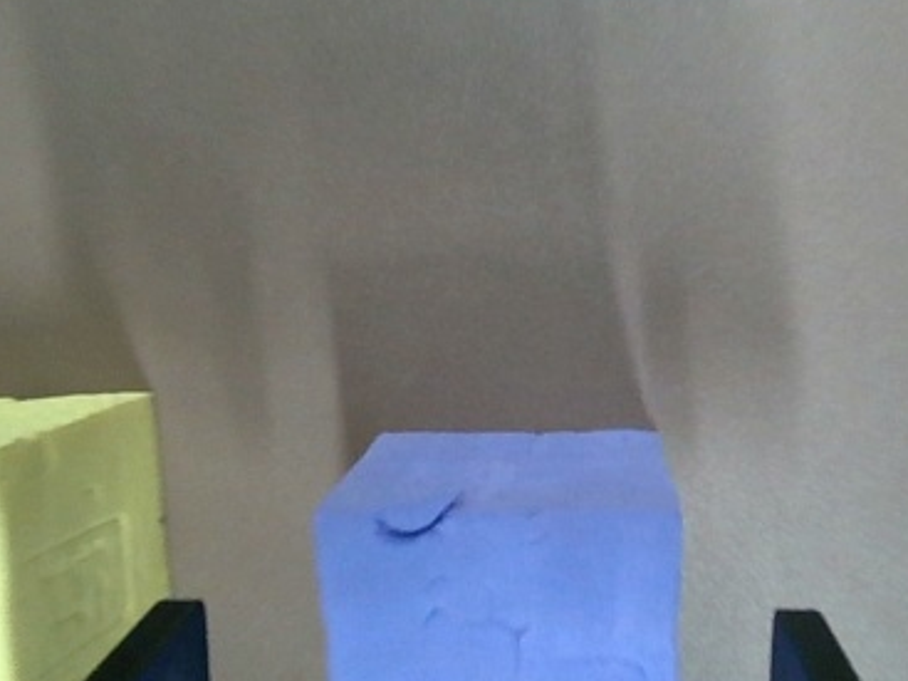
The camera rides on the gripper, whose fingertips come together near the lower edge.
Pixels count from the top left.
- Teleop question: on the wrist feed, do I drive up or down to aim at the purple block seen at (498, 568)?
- up
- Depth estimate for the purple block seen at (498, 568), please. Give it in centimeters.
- 14.3 cm
